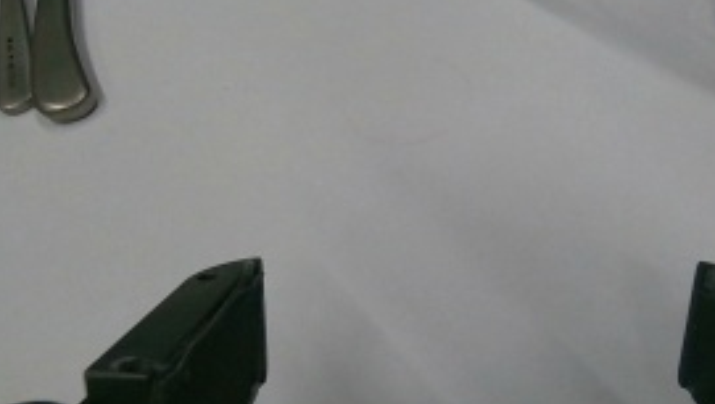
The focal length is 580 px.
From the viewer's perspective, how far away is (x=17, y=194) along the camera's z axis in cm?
18.0

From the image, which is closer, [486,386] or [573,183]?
[486,386]

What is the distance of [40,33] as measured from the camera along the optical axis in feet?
0.733

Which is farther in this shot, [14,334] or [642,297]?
[14,334]

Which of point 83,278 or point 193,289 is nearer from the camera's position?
point 193,289

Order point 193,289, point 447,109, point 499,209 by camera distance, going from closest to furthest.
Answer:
point 193,289, point 499,209, point 447,109

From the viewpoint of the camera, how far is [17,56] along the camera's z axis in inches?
8.58

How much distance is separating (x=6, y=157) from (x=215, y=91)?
2.63 inches

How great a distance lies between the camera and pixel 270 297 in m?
0.140

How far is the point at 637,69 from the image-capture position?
6.57 inches

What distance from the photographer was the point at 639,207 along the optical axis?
0.136 metres

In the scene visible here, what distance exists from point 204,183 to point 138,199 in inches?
0.75

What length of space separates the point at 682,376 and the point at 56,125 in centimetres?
19.3

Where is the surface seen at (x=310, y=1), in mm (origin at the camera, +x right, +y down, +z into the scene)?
(-16, -73, 219)

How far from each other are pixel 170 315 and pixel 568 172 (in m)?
0.109

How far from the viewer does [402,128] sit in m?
0.168

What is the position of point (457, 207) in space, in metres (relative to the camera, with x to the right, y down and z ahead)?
(0.026, 0.001, 0.147)

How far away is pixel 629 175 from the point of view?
0.143 m

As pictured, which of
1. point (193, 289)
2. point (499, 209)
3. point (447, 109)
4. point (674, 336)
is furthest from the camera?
point (447, 109)

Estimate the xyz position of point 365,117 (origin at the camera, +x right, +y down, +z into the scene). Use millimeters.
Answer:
(3, -25, 174)

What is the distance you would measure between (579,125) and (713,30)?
0.061 meters

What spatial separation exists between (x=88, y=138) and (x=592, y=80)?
0.510 feet

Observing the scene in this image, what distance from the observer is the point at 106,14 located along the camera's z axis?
236mm
